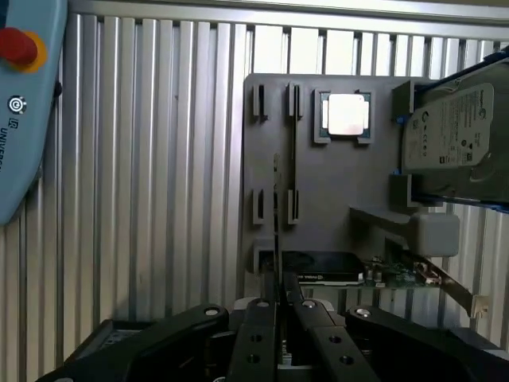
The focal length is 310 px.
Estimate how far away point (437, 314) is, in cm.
36.9
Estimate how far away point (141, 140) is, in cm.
34.0
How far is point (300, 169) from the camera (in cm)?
34.2
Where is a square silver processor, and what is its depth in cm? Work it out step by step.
Pixel: (348, 109)
Endpoints: (328, 114), (368, 114)
Apparent size = 368 − 328 = 40 px
Actual size ≈ 4.3 cm
Depth = focal length × actual size ÷ apparent size = 310 × 4.3 ÷ 40 = 33.3 cm
